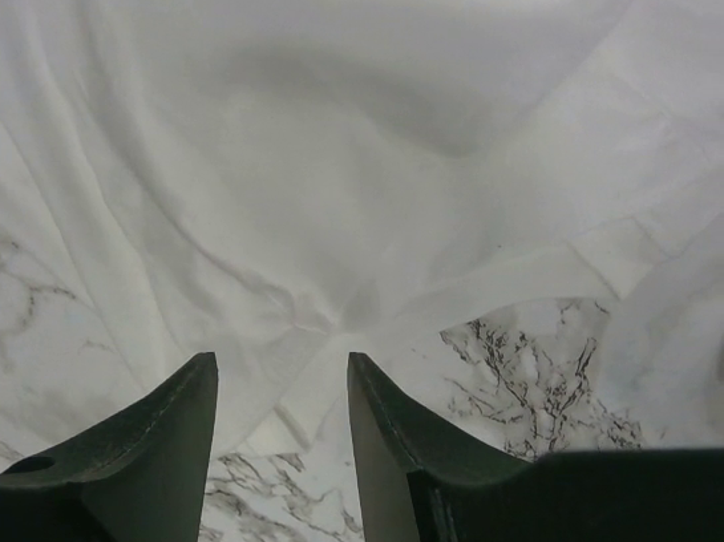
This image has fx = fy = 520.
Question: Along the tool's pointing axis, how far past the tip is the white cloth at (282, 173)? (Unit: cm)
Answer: The forward distance from the fingertips along the approach axis to the white cloth at (282, 173) is 7.6 cm.

